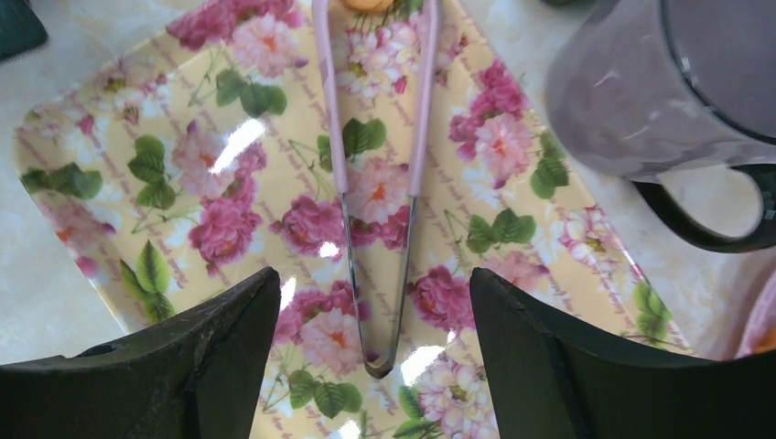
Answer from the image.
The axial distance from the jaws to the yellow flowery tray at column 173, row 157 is 66 mm.
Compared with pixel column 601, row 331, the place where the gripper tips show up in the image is higher.
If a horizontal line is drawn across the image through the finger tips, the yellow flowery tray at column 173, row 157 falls above it.
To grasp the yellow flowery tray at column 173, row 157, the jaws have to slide left.
